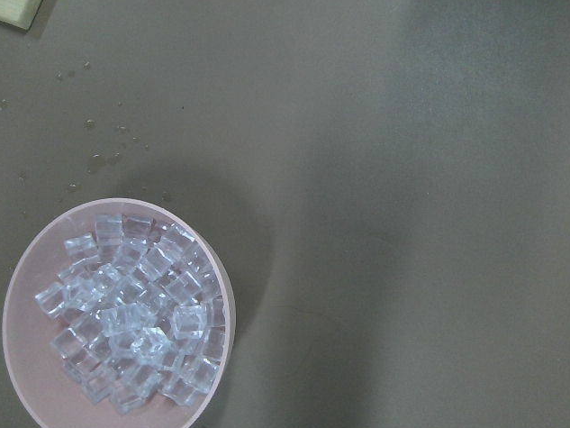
In this photo, of the spot at pixel 399,309 and the spot at pixel 129,28, the one closer to the camera is the spot at pixel 399,309.
As far as I can tell, the spot at pixel 263,243 is 40.6 centimeters from the camera.
The depth at the spot at pixel 350,185 is 39.4 centimeters.
In camera coordinates, the spot at pixel 433,314 has a depth of 36.7 centimeters.
The camera sees the spot at pixel 351,177 at a depth of 39.5 centimeters.
